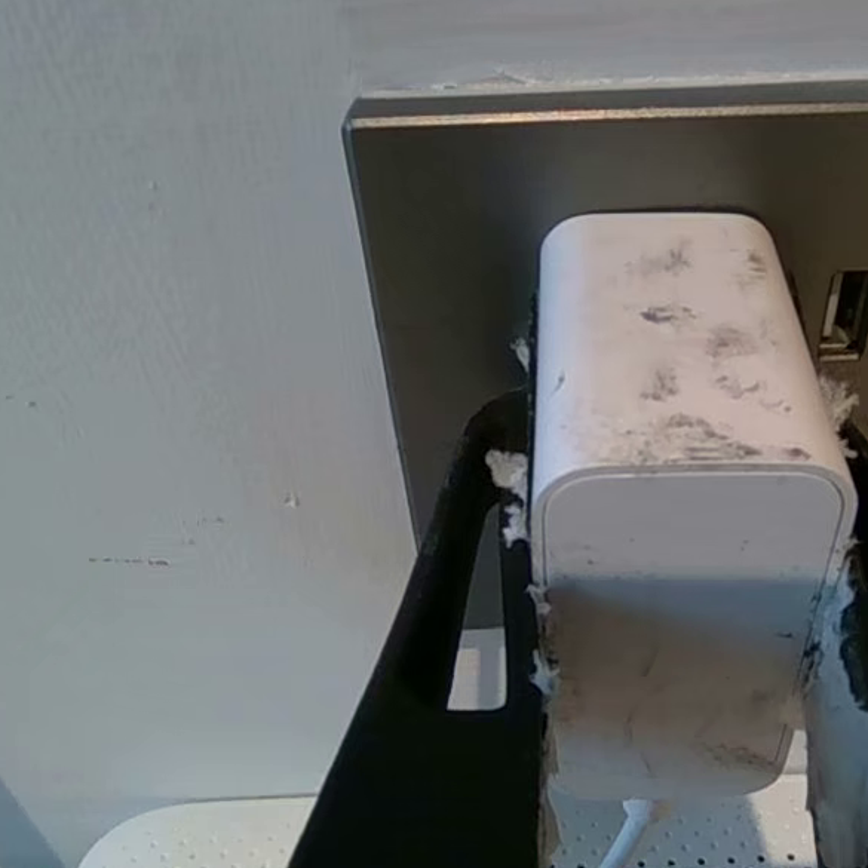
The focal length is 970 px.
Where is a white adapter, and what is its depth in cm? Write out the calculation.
Position in the image: (690, 484)
Endpoints: (531, 505), (855, 505)
Size in the image = 855 − 531 = 324 px
Real size ≈ 2.9 cm
Depth = focal length × real size / size in the image = 970 × 2.9 / 324 = 8.7 cm
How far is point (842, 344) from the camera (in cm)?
12.0
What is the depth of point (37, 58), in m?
0.103
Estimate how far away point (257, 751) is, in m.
0.194
